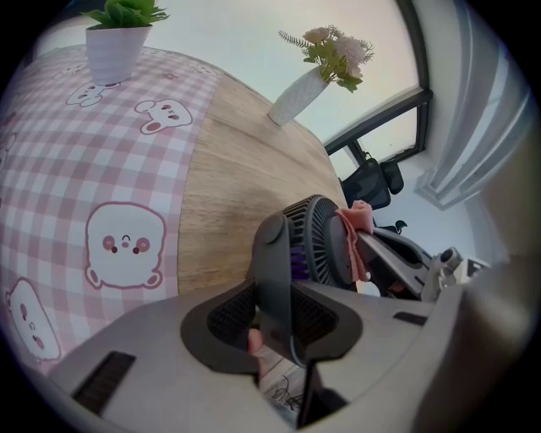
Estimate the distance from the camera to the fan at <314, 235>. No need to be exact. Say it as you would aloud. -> five inches
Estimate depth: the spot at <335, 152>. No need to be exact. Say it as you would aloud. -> forty-four inches
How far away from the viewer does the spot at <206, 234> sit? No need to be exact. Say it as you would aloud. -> five inches
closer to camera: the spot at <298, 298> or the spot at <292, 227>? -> the spot at <298, 298>
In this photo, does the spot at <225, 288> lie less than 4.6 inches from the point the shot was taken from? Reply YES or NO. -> YES
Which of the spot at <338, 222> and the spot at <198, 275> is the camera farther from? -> the spot at <338, 222>
